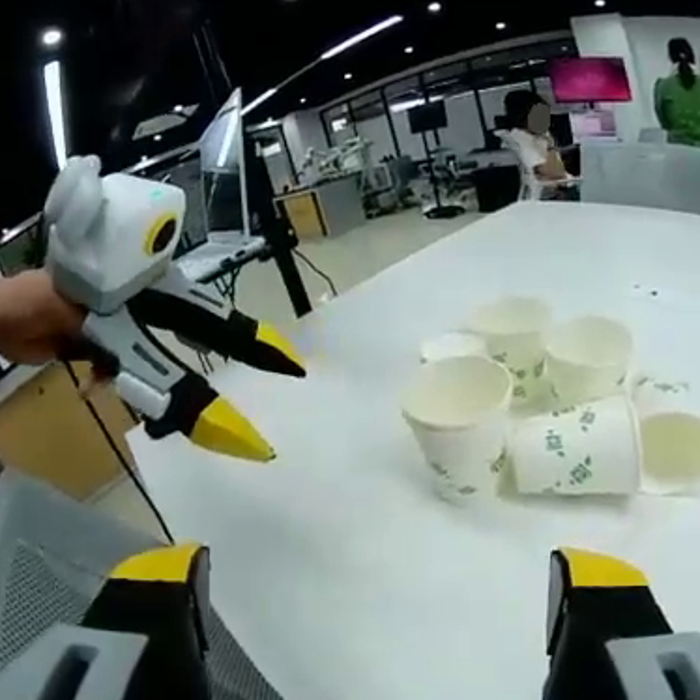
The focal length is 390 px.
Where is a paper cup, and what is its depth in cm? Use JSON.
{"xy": [455, 401], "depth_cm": 25.3}
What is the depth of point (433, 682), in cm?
16.4
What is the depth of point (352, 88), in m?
4.86
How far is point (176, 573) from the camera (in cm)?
8.1
